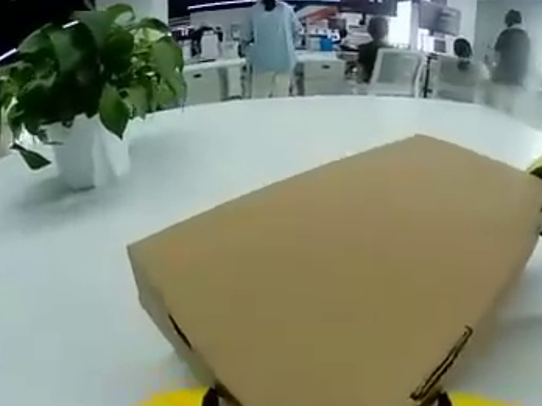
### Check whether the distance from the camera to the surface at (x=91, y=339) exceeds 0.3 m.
No

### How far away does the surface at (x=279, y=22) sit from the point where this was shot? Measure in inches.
That's 93.3 in.

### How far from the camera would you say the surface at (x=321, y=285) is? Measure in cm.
Maybe 12.6 cm.

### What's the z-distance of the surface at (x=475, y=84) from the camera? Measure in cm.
It's 251.2 cm away.

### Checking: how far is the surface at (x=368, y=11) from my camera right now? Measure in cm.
271.8 cm, roughly.

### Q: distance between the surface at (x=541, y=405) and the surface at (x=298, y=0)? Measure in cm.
approx 699.9 cm

